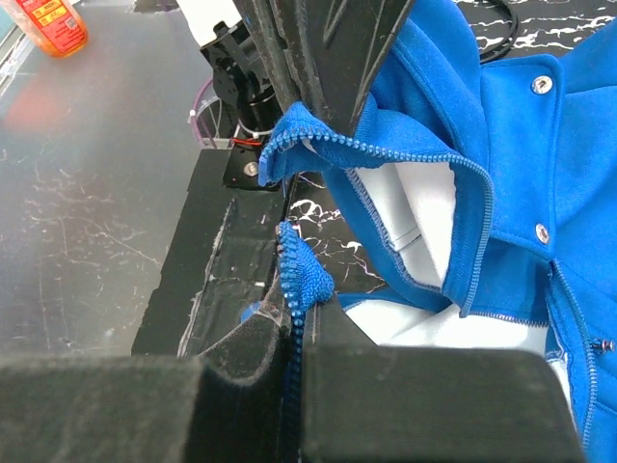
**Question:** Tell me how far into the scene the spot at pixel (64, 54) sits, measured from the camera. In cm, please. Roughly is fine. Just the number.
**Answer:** 68

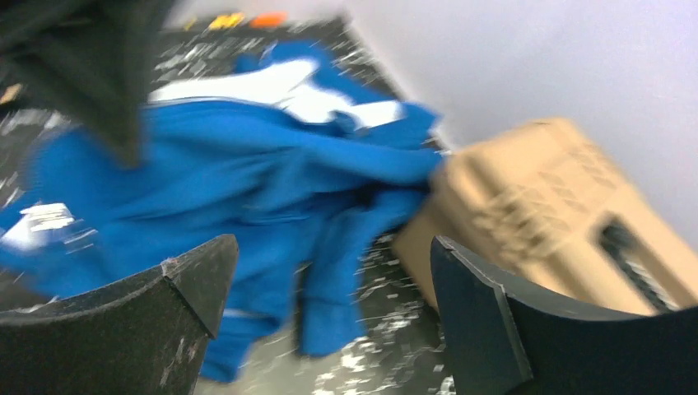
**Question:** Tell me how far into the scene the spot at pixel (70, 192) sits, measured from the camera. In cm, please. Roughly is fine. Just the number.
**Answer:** 21

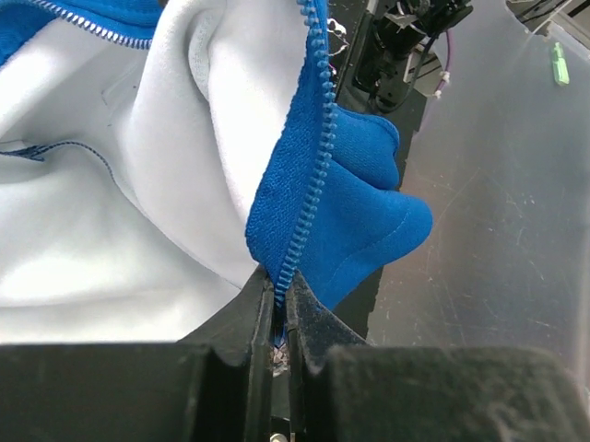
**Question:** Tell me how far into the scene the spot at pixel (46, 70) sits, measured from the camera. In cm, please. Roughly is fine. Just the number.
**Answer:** 19

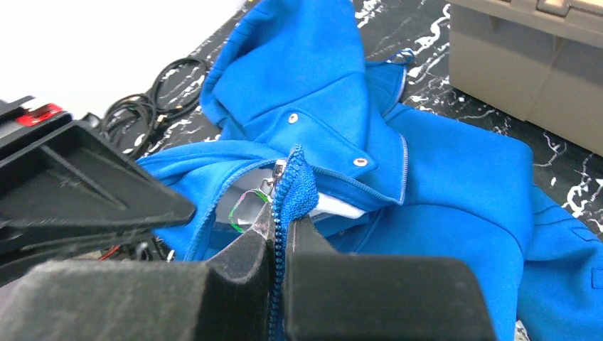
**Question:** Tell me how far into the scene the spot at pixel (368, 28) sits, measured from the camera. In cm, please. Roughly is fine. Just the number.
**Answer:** 51

